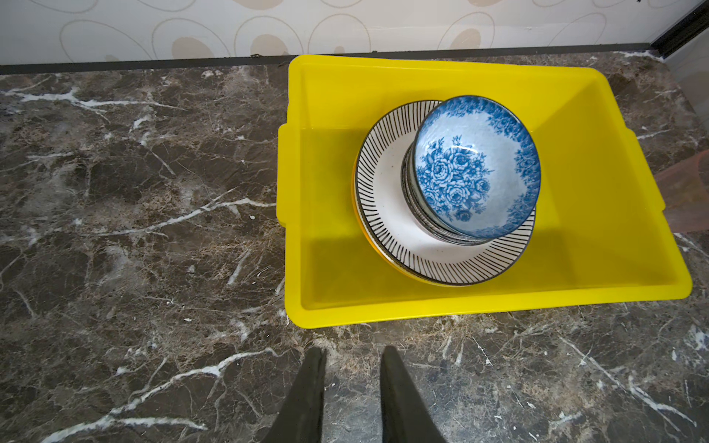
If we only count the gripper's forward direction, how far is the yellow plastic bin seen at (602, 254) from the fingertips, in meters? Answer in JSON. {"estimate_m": 0.176}
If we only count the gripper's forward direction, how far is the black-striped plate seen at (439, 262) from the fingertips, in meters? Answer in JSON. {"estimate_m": 0.158}
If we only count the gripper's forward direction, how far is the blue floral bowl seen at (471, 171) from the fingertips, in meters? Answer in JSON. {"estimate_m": 0.189}
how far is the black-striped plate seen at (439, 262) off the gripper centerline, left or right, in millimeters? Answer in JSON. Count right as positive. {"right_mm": 96}
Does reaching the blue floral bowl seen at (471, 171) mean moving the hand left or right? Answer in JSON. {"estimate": "right"}
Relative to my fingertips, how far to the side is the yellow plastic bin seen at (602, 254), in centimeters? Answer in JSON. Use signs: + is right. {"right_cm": 29.1}
